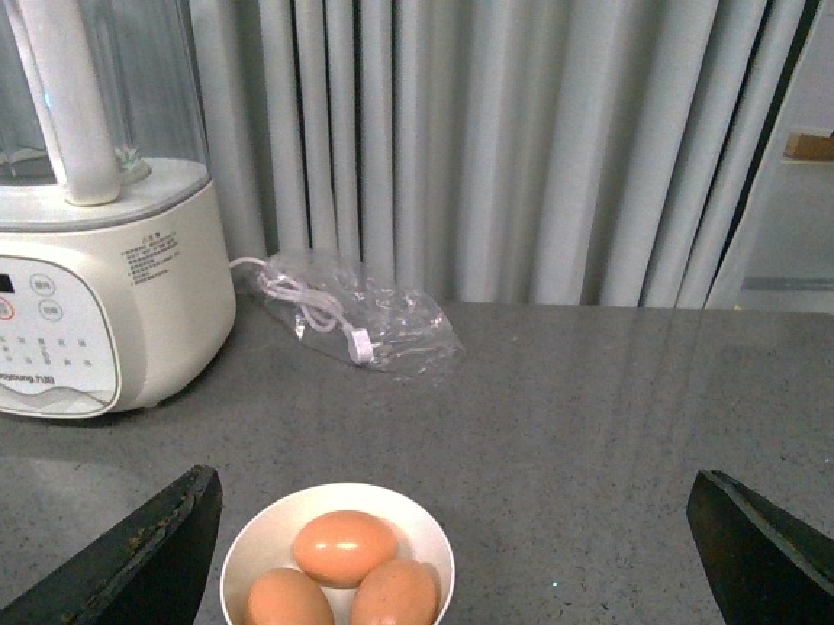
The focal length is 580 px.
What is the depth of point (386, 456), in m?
0.441
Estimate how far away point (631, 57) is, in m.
0.560
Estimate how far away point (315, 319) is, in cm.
60.7
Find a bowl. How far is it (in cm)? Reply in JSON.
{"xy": [260, 550], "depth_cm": 31.9}
